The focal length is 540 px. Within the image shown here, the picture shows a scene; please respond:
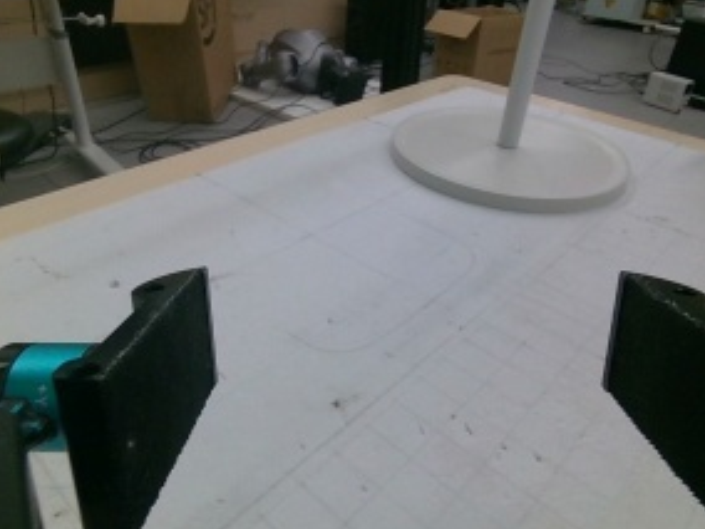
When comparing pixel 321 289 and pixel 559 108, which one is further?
pixel 559 108

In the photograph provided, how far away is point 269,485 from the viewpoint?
0.207 m

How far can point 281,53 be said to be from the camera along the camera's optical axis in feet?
8.179

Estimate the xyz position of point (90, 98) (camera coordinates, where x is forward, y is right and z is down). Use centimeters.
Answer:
(241.5, -116.6, -74.0)

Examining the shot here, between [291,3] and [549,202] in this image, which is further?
[291,3]

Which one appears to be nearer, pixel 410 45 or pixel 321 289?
pixel 321 289

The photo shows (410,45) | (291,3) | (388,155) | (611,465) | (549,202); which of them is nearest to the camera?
(611,465)

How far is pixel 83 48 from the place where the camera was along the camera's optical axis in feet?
7.613

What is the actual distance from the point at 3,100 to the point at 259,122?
0.962 m

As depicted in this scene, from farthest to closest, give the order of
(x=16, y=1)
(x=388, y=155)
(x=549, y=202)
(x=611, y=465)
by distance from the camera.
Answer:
(x=16, y=1) → (x=388, y=155) → (x=549, y=202) → (x=611, y=465)

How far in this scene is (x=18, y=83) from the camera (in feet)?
5.588

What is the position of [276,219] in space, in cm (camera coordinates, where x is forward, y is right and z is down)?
(37.9, -5.3, -3.1)

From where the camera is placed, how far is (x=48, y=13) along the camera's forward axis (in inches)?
64.94

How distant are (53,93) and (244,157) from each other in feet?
6.531

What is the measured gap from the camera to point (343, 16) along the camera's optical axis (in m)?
3.254

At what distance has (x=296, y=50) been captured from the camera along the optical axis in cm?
247.7

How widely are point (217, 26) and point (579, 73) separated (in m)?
2.235

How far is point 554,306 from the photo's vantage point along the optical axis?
1.020 ft

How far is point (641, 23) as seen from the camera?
15.249 feet

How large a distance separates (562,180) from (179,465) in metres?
0.355

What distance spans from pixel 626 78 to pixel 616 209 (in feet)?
11.240

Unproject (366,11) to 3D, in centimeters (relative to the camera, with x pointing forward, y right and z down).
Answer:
(309.2, 7.8, -144.2)

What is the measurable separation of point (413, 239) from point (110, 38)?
2.502 m
